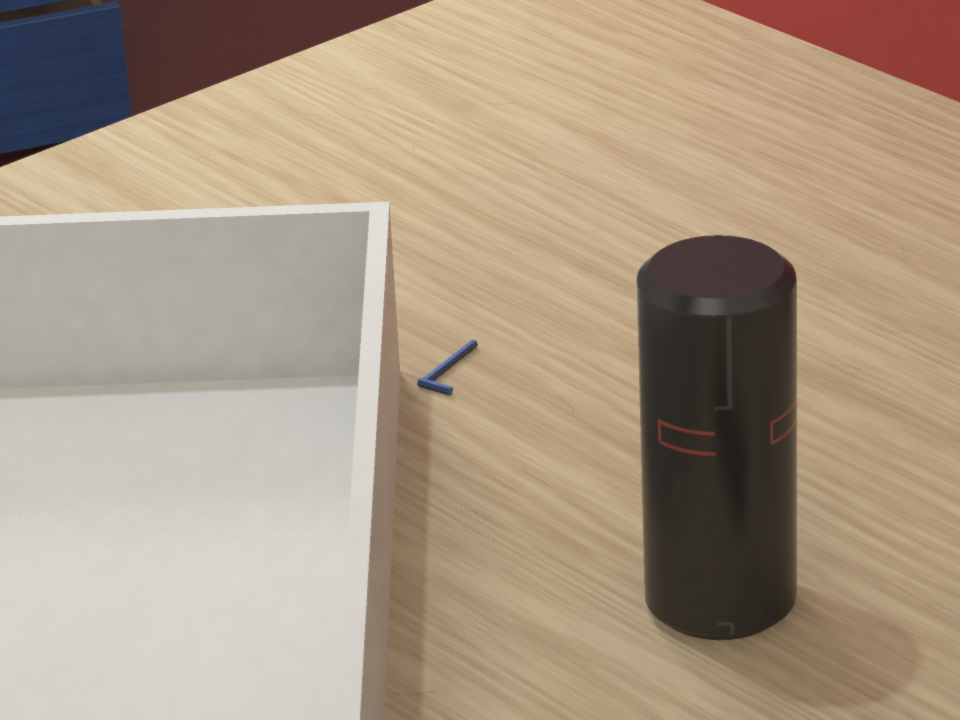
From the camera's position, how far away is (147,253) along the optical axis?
1344mm

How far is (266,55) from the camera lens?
10.660ft

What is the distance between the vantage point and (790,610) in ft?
3.967

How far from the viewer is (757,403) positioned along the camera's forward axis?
3.789 ft

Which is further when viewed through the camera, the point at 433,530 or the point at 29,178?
the point at 29,178

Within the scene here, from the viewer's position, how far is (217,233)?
1339 millimetres

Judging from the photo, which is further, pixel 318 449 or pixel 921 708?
pixel 318 449

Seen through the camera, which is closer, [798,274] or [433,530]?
[433,530]

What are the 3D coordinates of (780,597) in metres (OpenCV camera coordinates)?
(0.103, 0.082, 1.200)

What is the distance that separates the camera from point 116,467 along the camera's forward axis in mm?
1316

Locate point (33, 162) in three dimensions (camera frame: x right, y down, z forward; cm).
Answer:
(-19.9, -8.8, 155.7)

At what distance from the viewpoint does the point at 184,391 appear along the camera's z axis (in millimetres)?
1365

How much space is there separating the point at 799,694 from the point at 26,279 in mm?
363

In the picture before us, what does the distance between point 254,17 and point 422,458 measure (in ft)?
6.729

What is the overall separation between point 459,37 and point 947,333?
36.3 cm

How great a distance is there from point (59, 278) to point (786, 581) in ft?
1.067

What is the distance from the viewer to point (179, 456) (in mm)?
1321
